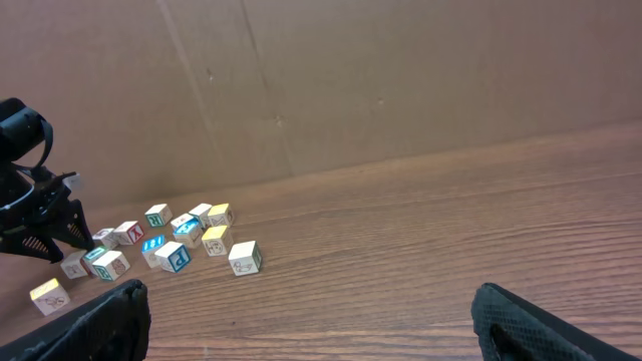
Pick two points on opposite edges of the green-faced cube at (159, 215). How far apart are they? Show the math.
Actual size ≈ 4.2 cm
Opposite edges: (148, 221), (170, 210)
Size in the image = √((170 - 148)² + (221 - 210)²) = 25 px
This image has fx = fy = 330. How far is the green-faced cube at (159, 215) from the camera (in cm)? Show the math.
Depth = focal length · actual size / size in the image = 330 · 4.2 / 25 = 55.4 cm
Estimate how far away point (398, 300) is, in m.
0.321
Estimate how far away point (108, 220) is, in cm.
68.8
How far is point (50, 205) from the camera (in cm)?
43.8
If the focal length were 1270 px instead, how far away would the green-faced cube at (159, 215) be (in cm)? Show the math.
Depth = focal length · actual size / size in the image = 1270 · 4.2 / 25 = 213.4 cm
